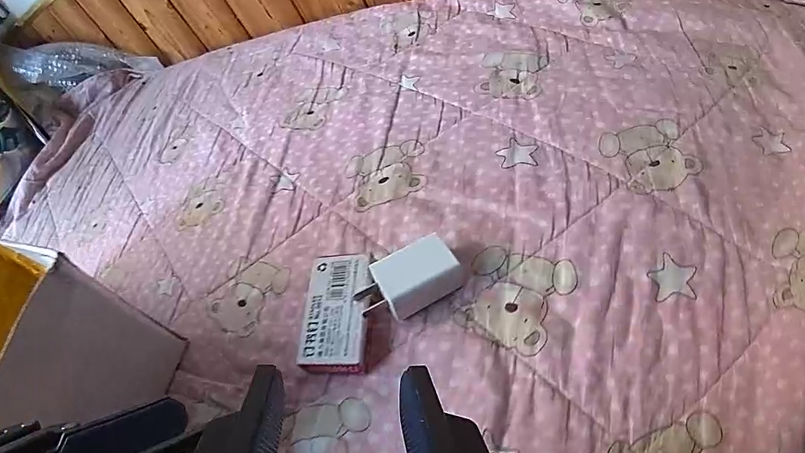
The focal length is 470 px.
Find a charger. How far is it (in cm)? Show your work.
Position in the image: (416, 276)
Endpoints: (392, 252), (423, 308)
Apparent size = √((423 - 392)² + (308 - 252)²) = 64 px
True size ≈ 3.4 cm
Distance from the camera = focal length · true size / apparent size = 470 · 3.4 / 64 = 25.0 cm
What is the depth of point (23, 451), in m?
0.131
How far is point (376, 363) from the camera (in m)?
0.241
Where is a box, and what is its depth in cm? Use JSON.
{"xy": [335, 313], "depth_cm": 25.3}
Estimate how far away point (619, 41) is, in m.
0.282
